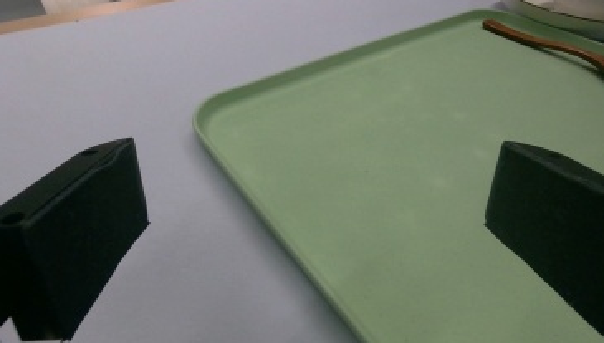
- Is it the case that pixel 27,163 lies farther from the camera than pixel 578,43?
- No
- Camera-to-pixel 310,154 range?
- 9.2 inches
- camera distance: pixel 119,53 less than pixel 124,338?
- No
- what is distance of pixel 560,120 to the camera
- 10.7 inches
